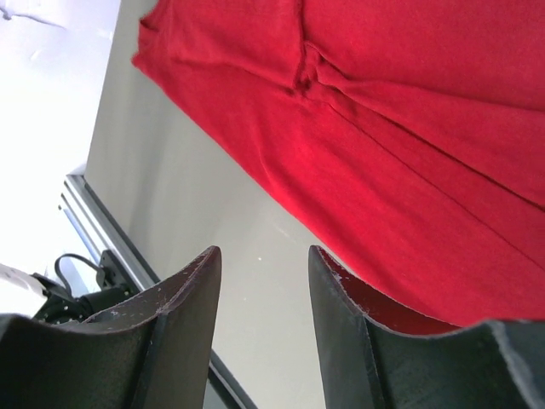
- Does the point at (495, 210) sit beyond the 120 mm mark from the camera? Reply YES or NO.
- YES
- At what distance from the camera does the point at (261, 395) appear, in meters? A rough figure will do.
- roughly 0.35 m
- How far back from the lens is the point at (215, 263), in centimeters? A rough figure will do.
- roughly 13 cm
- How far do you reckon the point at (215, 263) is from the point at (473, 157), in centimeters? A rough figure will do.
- roughly 18 cm
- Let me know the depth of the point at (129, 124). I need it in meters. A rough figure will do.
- roughly 0.48 m
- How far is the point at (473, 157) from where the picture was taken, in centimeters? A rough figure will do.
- roughly 21 cm
